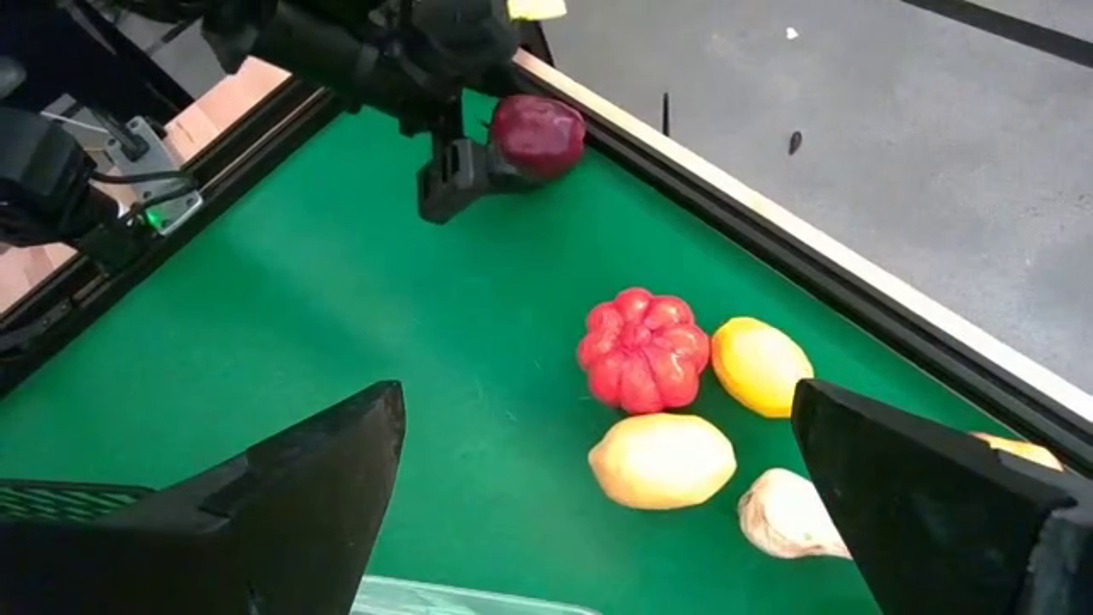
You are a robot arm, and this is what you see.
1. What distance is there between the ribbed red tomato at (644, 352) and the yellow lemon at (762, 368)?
6.8 centimetres
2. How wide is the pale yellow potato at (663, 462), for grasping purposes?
5.2 centimetres
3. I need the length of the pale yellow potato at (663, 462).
8.5 centimetres
